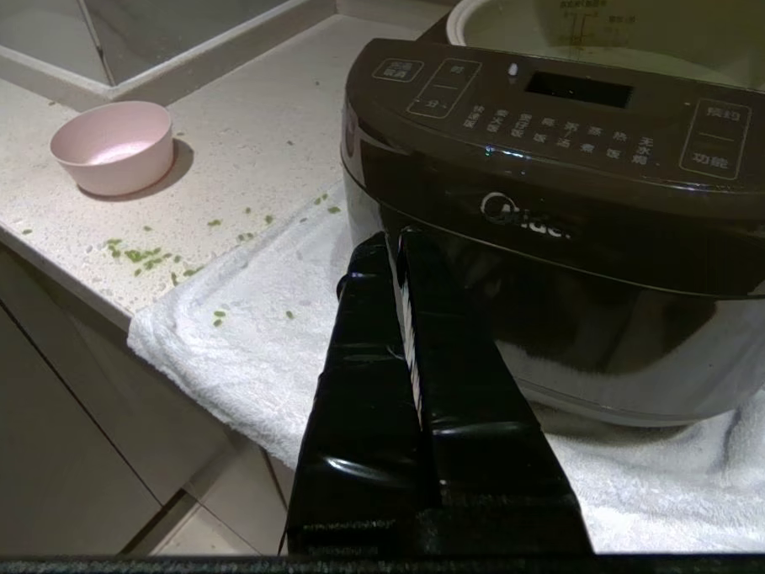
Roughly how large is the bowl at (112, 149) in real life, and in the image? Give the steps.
Physical span ≈ 12.0 cm
Endpoints: (55, 158), (171, 141)
Span in pixels = sqrt((171 - 55)^2 + (158 - 141)^2) = 117 px
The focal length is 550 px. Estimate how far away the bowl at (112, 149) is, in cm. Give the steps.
Depth = focal length * physical span / span in pixels = 550 * 12.0 / 117 = 56.4 cm
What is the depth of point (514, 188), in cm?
21.5
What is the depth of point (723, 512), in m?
0.289
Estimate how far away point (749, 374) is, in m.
0.251
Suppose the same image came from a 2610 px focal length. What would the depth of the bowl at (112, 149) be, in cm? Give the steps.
Depth = focal length * physical span / span in pixels = 2610 * 12.0 / 117 = 267.7 cm
